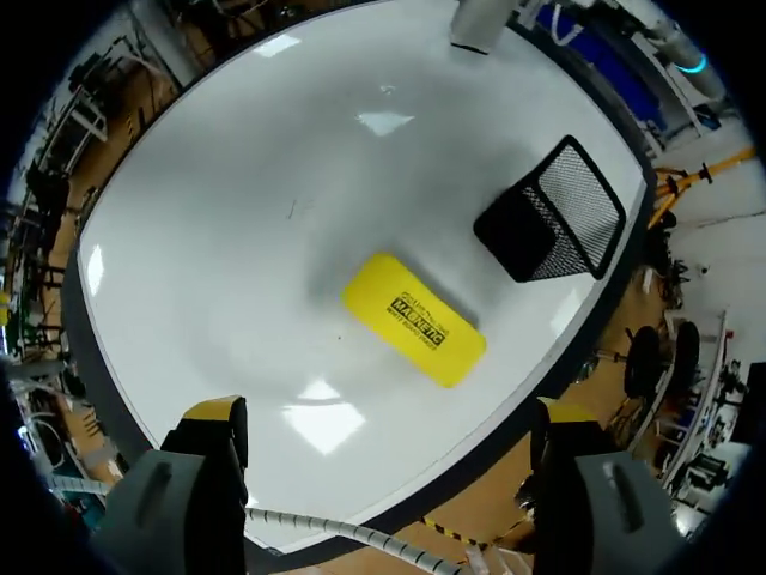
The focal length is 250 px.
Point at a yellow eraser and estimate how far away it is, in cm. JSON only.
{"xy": [387, 298], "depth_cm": 17.6}
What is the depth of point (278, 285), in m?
0.195
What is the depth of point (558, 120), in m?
0.230
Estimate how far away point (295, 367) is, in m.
0.194
